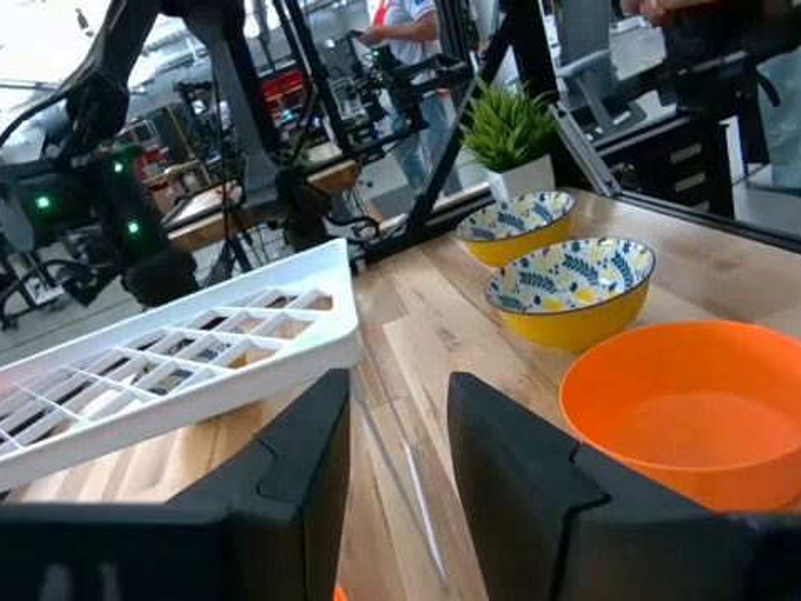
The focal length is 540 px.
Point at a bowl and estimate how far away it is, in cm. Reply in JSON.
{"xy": [568, 292], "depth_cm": 45.7}
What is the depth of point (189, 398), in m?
0.221
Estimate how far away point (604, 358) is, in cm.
32.2
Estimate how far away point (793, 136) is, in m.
2.119
